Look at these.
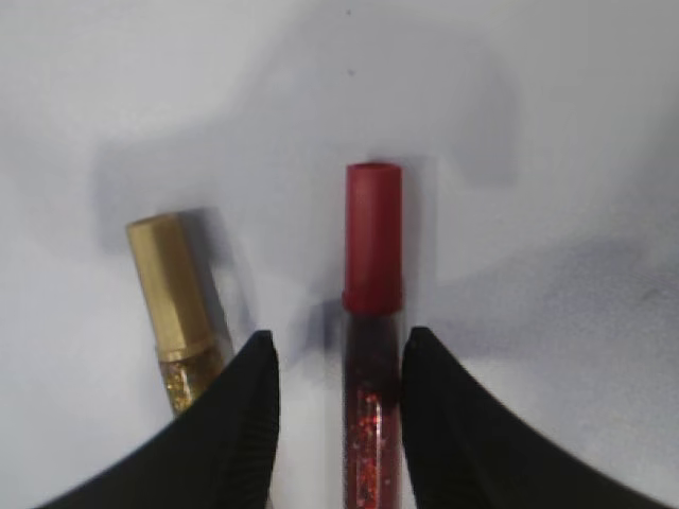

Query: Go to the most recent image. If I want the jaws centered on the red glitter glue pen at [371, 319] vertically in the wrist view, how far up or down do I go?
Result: 10 millimetres up
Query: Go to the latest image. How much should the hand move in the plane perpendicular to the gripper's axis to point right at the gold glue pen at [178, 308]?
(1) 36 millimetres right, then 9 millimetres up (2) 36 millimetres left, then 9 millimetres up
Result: 2
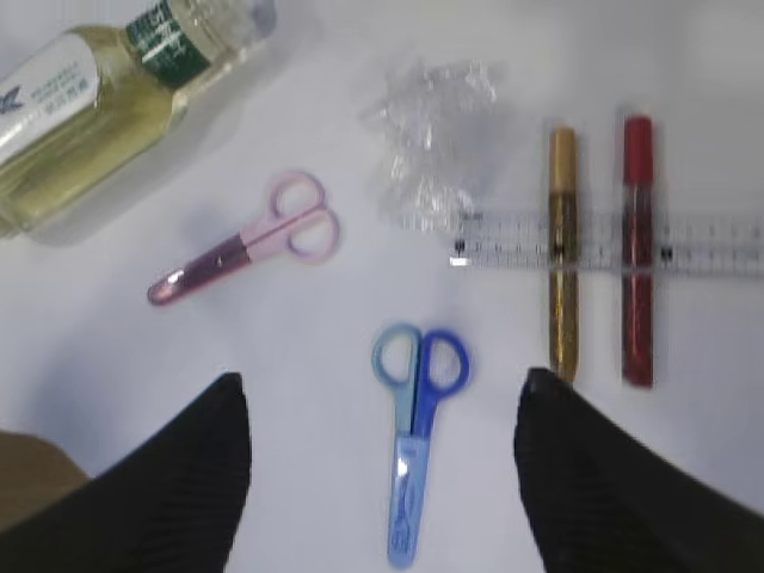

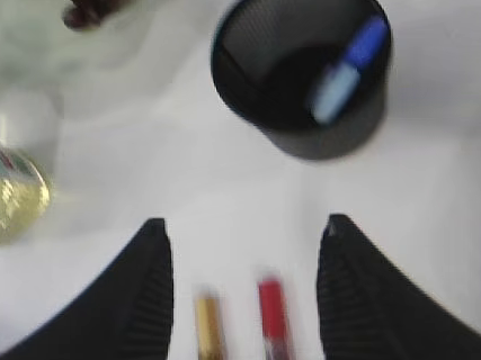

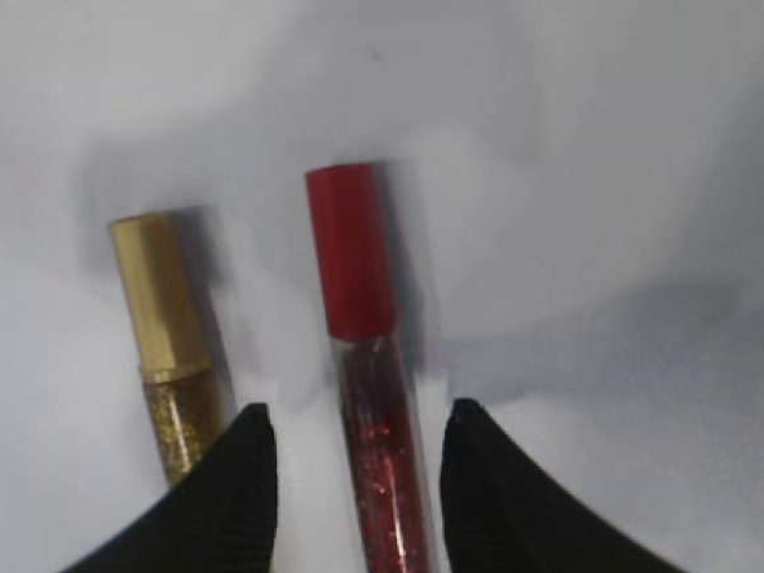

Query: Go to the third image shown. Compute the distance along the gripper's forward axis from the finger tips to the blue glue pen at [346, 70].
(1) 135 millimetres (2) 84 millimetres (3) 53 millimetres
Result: 1
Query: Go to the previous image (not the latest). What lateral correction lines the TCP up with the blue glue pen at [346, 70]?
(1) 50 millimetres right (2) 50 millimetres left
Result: 1
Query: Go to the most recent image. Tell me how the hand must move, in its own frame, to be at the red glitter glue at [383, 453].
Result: 6 millimetres right, then 8 millimetres down, then 0 millimetres back
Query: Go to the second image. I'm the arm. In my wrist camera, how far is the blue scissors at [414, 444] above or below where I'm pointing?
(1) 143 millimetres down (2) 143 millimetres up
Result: 1
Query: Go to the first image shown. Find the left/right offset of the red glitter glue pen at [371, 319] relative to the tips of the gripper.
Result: 7 millimetres right
